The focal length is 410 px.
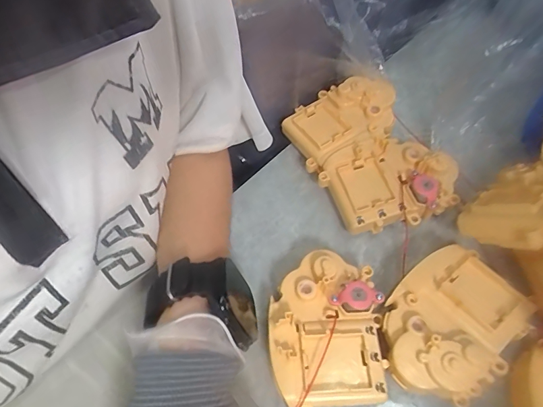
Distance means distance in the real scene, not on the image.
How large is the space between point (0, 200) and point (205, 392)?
0.128 meters

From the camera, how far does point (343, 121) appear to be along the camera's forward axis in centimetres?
35.1

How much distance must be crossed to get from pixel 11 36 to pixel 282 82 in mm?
219

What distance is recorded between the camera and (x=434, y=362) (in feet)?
0.787

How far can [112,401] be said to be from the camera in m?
0.267

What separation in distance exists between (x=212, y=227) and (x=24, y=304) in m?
0.112

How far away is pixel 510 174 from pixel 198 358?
26.5 cm

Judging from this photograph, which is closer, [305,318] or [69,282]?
[69,282]

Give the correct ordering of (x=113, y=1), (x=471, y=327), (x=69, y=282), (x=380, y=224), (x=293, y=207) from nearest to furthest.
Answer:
(x=113, y=1)
(x=69, y=282)
(x=471, y=327)
(x=380, y=224)
(x=293, y=207)

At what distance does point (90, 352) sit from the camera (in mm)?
286

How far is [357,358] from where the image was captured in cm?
25.1

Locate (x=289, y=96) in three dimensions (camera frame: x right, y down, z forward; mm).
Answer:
(15, -92, 351)

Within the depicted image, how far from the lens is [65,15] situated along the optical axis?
0.156 m

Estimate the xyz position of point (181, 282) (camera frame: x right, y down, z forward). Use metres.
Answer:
(-0.047, 0.041, 0.216)

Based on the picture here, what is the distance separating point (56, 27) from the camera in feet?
0.511

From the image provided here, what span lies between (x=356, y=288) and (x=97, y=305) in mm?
169

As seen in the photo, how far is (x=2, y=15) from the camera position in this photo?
14.6 cm

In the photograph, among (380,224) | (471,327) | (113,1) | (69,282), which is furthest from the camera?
(380,224)

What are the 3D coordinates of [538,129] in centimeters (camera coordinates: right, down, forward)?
(22.3, -6.2, 34.9)

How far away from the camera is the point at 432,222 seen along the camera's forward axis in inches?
13.00

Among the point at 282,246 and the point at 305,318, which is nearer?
the point at 305,318

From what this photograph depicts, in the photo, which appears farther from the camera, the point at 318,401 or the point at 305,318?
the point at 305,318

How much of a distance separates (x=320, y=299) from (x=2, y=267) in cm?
18.1
